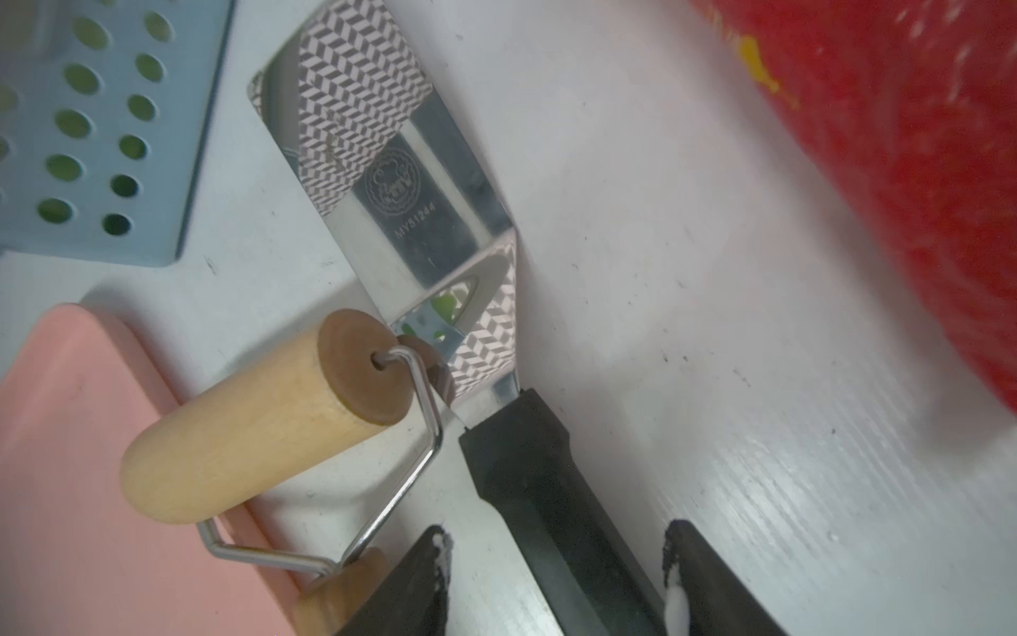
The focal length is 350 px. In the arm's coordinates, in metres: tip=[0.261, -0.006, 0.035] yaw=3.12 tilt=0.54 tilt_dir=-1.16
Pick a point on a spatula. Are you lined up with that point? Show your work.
Spatula: at (528, 468)
Where the gripper would land: (548, 528)
Offset right in the image ~ -0.006 m
Offset up in the image ~ 0.014 m
Image right, in the arm's axes = (cos(yaw), sin(yaw)) = (cos(3.12), sin(3.12)) = (-1.000, 0.022)
Image up, in the arm's axes = (-sin(yaw), cos(yaw)) = (-0.022, -1.000)
Move = offset right * image right + offset up * image up = -0.006 * (-1.000, 0.022) + 0.014 * (-0.022, -1.000) = (0.006, -0.014) m
New position = tip + move = (0.261, -0.006) + (0.006, -0.014) = (0.267, -0.020) m
Length of the move = sqrt(0.006**2 + (-0.014)**2) = 0.015 m
Lined up (within 0.02 m)? 0.015 < 0.02, so yes
